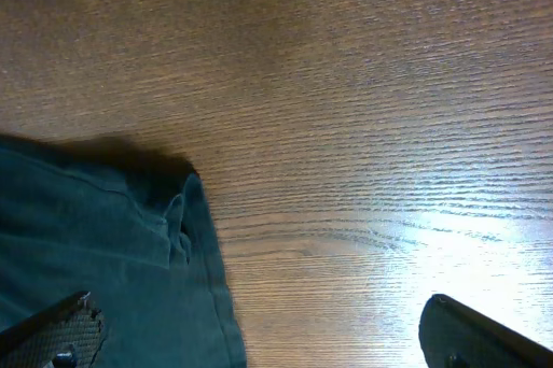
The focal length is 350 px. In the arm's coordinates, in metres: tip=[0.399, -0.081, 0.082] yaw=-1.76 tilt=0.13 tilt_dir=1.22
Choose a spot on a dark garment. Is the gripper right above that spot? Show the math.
Dark garment: at (45, 226)
Spot straight below the gripper: (283, 181)
Error right in the picture ≈ -0.142 m
Error up in the picture ≈ -0.038 m
Picture right, in the arm's axes = (cos(yaw), sin(yaw)) = (cos(-1.76), sin(-1.76)) = (-0.188, -0.982)
Picture up, in the arm's axes = (-sin(yaw), cos(yaw)) = (0.982, -0.188)
Move = error right × picture right + error up × picture up = -0.142 × (-0.188, -0.982) + (-0.038) × (0.982, -0.188) = (-0.011, 0.147) m
New position = tip + move = (0.399, -0.081) + (-0.011, 0.147) = (0.388, 0.066) m
Distance to move = √((-0.011)² + 0.147²) = 0.147 m
Lined up (within 0.02 m)? 0.147 ≥ 0.02, so no
